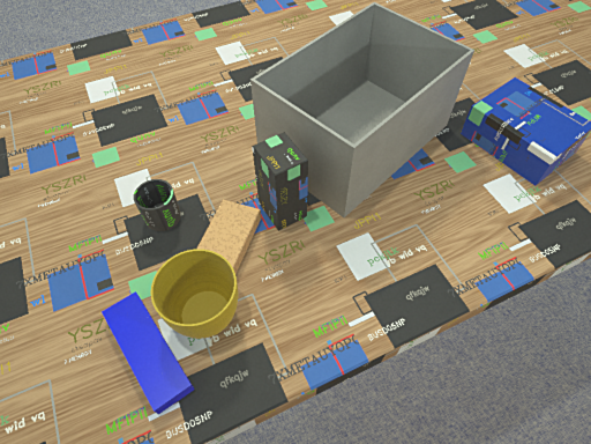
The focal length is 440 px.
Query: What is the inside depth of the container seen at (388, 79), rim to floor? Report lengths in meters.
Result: ~0.10 metres
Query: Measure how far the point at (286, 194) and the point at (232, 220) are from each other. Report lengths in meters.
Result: ~0.07 metres
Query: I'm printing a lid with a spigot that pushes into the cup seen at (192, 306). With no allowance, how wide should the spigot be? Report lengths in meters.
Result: ~0.06 metres
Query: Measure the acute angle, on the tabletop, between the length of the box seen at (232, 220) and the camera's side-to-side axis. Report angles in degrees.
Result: ~72°
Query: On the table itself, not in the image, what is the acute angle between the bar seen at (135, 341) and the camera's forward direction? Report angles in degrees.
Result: ~36°
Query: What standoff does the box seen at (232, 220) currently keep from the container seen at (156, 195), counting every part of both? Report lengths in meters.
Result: ~0.04 metres
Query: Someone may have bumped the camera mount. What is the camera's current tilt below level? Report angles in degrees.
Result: ~56°
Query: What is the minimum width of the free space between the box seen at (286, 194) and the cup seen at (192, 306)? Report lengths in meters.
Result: ~0.07 metres
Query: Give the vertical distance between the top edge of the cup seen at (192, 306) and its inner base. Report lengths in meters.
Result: ~0.05 metres
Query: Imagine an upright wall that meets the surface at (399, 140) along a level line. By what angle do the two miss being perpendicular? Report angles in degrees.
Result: ~90°
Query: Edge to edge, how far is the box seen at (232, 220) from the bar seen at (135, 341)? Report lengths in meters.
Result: ~0.05 metres
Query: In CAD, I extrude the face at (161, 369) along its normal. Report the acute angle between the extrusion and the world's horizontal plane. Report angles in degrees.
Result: ~90°
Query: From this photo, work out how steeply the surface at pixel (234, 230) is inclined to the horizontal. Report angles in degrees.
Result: ~0°
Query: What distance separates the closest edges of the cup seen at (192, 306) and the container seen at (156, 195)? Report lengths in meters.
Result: ~0.07 metres
